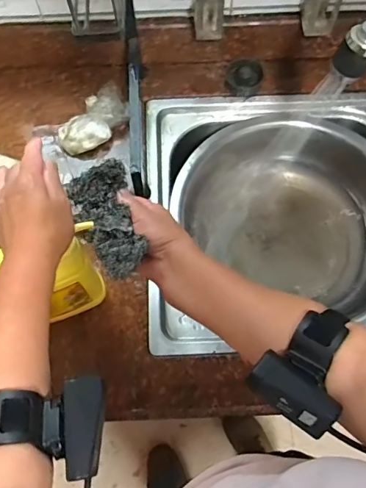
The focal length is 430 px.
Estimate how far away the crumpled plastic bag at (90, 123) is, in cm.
70.0
